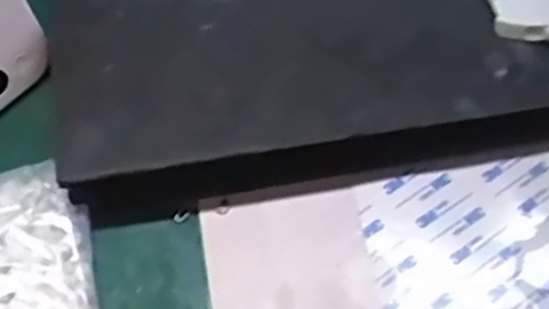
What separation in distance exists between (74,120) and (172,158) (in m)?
0.057

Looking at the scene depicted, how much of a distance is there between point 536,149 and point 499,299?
105 mm

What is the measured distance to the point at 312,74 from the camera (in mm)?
440

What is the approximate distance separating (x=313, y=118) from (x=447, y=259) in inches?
4.20

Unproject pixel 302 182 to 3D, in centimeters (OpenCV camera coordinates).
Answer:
(1.6, 1.6, 45.0)

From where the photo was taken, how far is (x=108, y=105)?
43.1 cm

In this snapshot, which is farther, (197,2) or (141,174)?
(197,2)

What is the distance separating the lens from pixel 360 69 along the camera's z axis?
44.2 cm

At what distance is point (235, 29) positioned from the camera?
45.5 centimetres

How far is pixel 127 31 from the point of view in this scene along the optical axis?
45.5 centimetres

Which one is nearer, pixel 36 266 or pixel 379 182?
pixel 36 266

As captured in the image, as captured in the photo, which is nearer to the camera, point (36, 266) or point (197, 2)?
point (36, 266)

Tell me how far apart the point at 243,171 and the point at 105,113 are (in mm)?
81

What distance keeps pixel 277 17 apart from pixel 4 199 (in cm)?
18.5

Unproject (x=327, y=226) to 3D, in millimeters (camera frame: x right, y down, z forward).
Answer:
(30, 40, 440)

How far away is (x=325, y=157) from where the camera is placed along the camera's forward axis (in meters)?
0.437

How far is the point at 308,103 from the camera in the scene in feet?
1.421

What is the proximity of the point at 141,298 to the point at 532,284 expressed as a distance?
0.210 meters

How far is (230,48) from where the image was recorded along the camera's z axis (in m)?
0.450

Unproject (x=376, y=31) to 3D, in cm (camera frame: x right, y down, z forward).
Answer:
(5.9, -7.1, 45.0)

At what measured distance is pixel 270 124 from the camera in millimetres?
426
